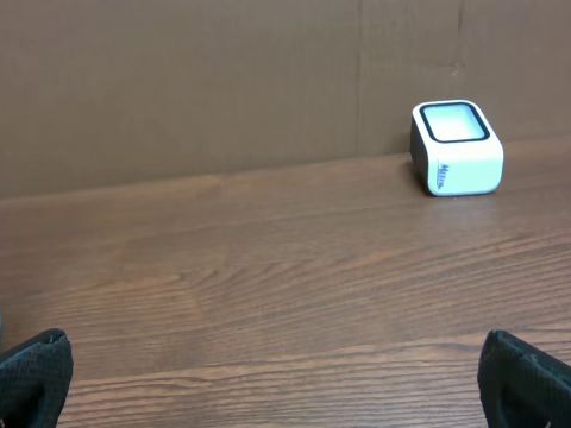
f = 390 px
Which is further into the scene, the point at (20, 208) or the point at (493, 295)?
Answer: point at (20, 208)
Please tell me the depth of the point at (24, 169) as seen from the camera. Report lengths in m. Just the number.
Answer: 0.612
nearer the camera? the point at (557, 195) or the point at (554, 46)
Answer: point at (557, 195)
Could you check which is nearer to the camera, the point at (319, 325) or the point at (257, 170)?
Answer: point at (319, 325)
